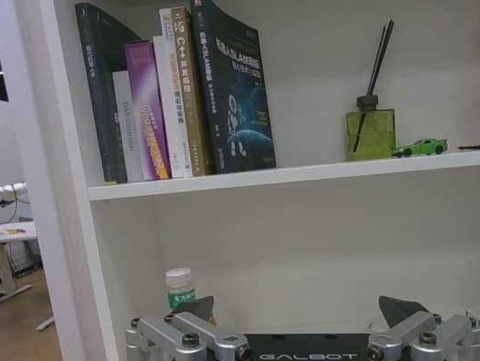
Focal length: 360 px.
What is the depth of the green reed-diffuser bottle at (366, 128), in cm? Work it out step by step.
Actual size ≈ 8.9 cm
Endpoints: (346, 128), (394, 128)
Size in pixels = 394 − 346 = 48 px
Distance = focal length × actual size ÷ size in pixels = 360 × 8.9 ÷ 48 = 66.8 cm
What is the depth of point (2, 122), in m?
4.10
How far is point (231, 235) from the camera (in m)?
0.74
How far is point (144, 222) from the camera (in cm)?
67.3
